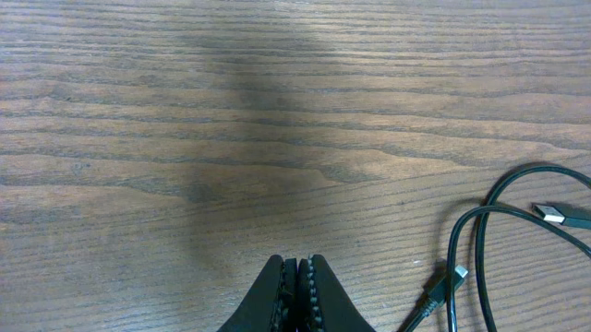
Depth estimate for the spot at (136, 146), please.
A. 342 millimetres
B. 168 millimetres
B. 168 millimetres
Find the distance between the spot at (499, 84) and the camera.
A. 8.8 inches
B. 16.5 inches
A. 8.8 inches
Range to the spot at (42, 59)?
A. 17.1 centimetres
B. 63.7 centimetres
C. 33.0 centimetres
A. 17.1 centimetres
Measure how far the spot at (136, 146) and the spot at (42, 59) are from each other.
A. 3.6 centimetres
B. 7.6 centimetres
B. 7.6 centimetres
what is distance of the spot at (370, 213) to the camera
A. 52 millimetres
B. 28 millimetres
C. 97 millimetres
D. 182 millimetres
D. 182 millimetres
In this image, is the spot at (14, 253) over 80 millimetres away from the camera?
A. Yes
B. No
A. Yes
